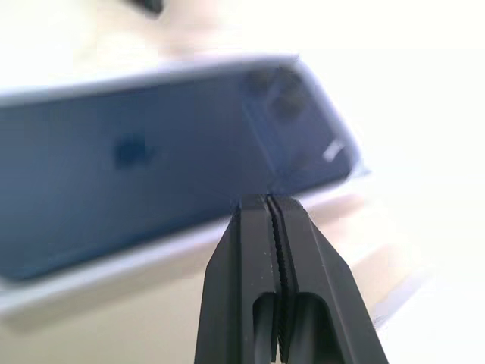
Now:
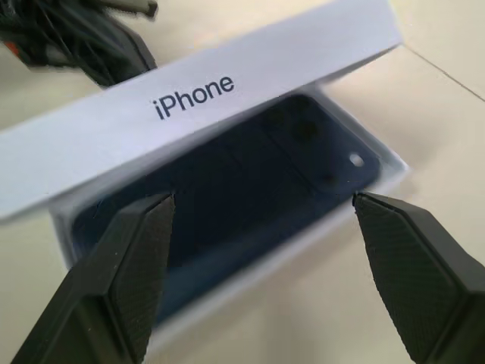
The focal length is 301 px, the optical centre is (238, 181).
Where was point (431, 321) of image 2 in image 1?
on the gripper
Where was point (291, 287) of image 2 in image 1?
hidden
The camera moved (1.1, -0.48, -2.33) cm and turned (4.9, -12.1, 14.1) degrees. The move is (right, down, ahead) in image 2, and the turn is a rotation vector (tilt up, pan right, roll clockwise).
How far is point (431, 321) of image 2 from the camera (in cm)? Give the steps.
In image 1: it moves with the camera, so can't triangulate
Depth ≈ 6.4 cm
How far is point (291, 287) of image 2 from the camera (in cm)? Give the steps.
In image 1: hidden, so can't triangulate
Depth ≈ 14.8 cm
